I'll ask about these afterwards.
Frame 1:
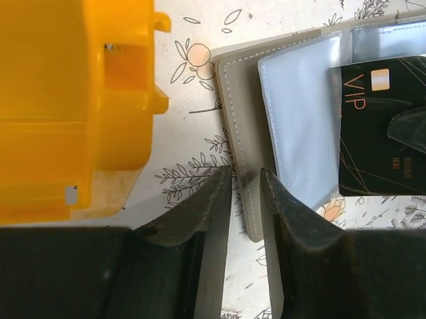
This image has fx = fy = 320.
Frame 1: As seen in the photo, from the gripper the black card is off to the right.
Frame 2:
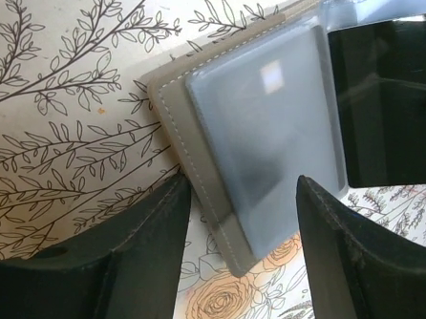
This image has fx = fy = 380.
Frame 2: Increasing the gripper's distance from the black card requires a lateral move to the left.
